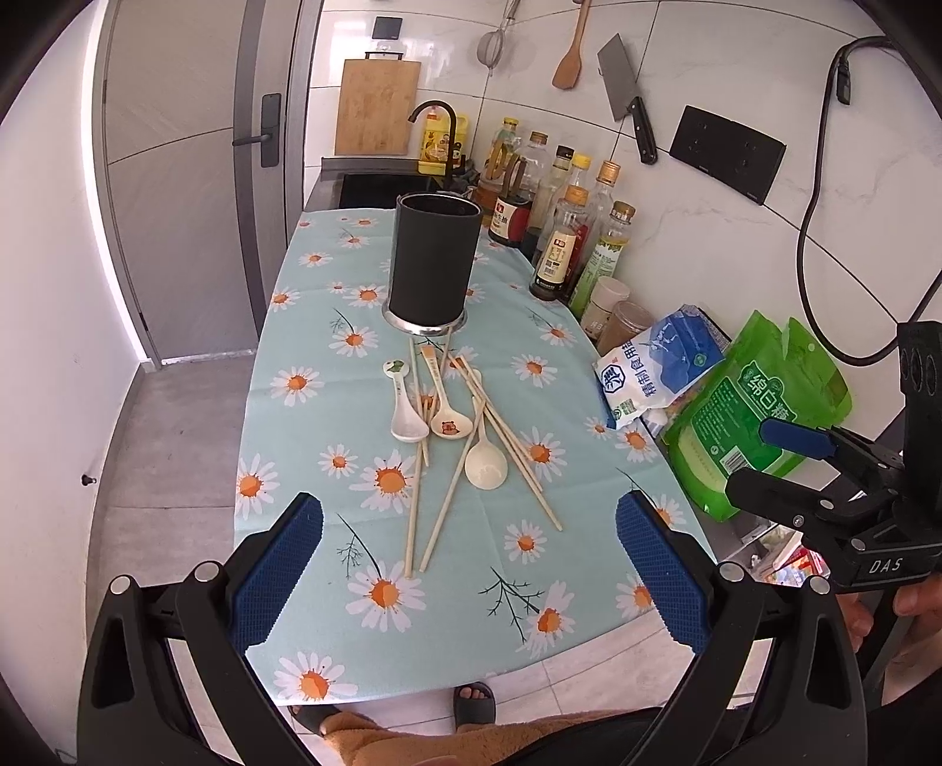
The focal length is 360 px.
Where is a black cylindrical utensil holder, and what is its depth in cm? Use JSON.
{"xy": [436, 230], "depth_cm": 37.7}
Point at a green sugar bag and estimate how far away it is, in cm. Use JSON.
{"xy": [773, 373], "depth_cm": 28.3}
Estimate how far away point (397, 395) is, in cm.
38.8
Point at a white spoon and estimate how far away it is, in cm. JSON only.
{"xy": [407, 426], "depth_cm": 36.3}
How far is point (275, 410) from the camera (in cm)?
34.5
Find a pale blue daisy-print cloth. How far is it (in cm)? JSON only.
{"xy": [511, 591], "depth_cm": 27.1}
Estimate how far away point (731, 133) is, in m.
0.27
